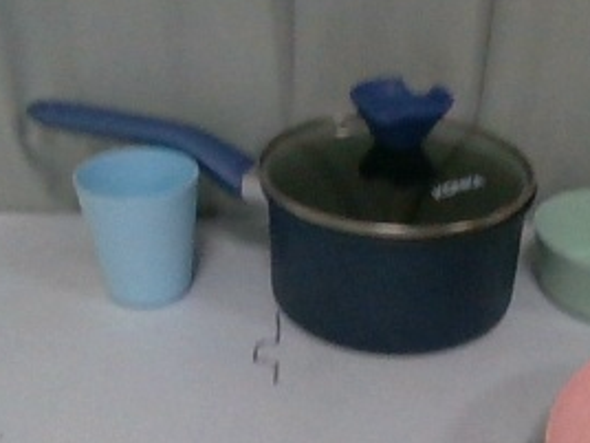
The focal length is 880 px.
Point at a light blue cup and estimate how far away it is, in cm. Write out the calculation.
Pixel: (144, 234)
Edges: (135, 148), (135, 307)
Size in pixels = 307 - 148 = 159 px
Actual size: about 10.3 cm
Distance from the camera = focal length * actual size / size in pixels = 880 * 10.3 / 159 = 57.0 cm
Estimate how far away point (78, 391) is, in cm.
49.8
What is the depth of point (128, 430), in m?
0.47
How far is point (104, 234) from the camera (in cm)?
53.5
